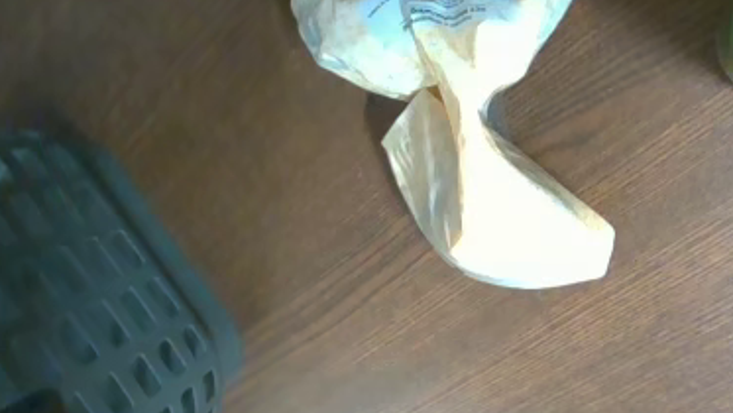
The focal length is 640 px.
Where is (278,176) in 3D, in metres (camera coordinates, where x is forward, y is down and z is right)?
(0.398, -0.019, -0.054)

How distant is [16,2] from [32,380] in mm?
280

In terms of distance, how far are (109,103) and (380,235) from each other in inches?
8.12

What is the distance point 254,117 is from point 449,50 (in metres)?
0.168

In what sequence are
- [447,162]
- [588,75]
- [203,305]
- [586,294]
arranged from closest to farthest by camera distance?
1. [447,162]
2. [588,75]
3. [586,294]
4. [203,305]

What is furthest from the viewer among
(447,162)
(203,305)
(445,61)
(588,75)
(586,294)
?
(203,305)

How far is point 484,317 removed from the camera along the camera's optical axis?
36.7 cm

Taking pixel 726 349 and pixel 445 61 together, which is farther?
pixel 726 349

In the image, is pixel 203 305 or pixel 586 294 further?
pixel 203 305

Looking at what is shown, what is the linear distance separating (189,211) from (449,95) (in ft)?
0.748

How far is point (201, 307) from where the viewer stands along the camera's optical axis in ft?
1.376

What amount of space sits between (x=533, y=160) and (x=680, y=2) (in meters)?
0.105

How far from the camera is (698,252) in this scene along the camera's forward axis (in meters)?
0.315

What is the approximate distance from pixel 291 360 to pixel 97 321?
12.9 cm

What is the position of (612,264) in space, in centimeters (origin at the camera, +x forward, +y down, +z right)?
(33.3, 3.1, 13.1)

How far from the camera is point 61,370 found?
0.308 metres

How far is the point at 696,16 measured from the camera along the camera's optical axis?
291mm

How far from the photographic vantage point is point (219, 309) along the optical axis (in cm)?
43.1

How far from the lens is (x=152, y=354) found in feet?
1.181

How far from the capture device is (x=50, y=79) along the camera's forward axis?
450 mm

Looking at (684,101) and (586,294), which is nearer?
(684,101)

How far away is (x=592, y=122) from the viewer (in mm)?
320

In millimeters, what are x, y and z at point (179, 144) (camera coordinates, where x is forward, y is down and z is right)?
(420, -40, -120)
